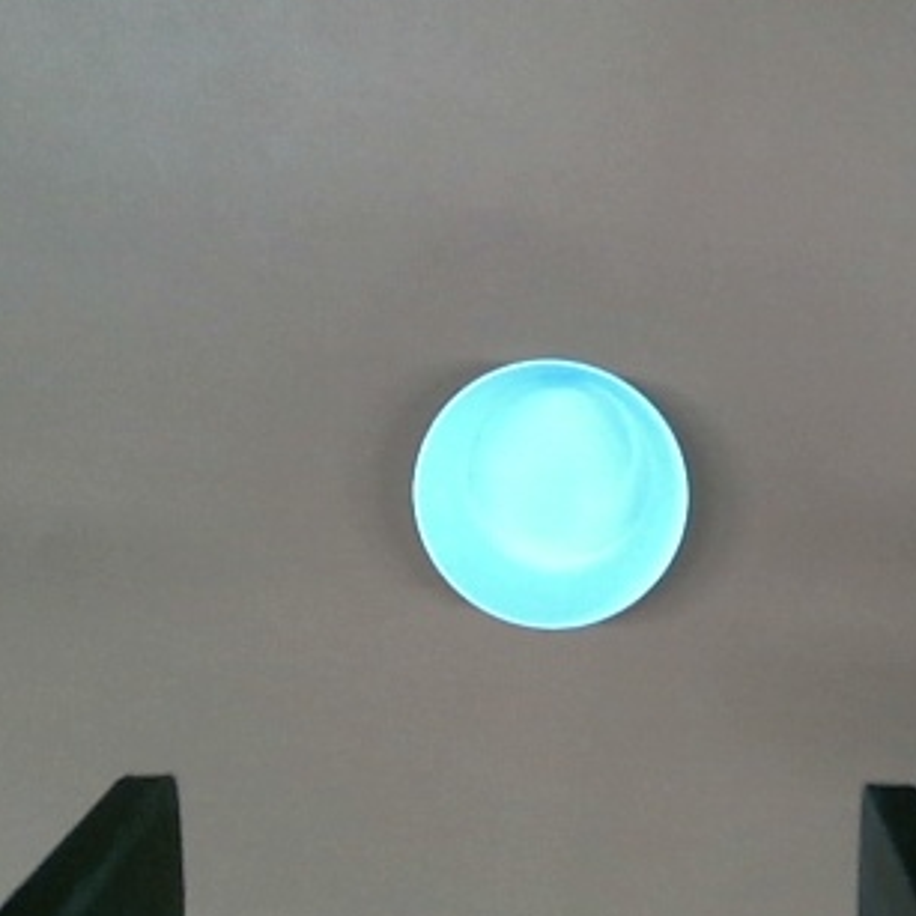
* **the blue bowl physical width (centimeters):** 12.5
